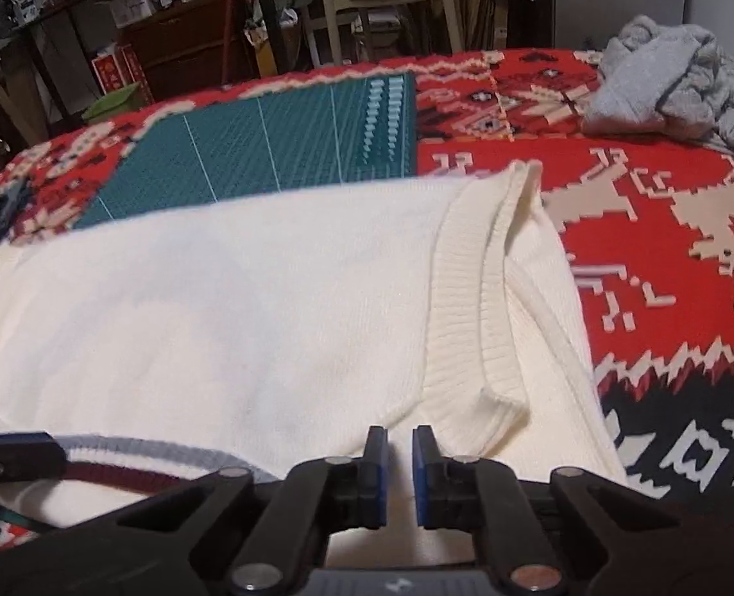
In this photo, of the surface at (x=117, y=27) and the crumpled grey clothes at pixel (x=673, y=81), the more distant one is the surface at (x=117, y=27).
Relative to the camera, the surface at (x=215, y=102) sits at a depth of 0.497 m.
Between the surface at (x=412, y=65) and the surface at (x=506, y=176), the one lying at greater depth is the surface at (x=412, y=65).
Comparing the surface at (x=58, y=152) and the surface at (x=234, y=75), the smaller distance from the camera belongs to the surface at (x=58, y=152).
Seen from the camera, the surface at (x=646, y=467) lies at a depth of 0.153 m.
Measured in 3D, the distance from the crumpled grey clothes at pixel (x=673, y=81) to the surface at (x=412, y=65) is 0.278 m.
